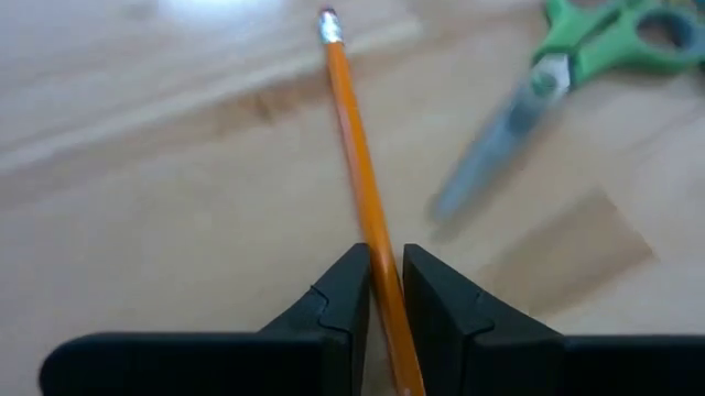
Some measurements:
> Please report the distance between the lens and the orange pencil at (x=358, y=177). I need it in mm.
89 mm
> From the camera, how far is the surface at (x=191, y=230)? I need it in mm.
78 mm
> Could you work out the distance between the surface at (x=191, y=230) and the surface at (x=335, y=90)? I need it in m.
0.053 m
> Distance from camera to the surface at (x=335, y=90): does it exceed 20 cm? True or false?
false
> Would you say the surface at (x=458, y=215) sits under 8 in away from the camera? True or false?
true
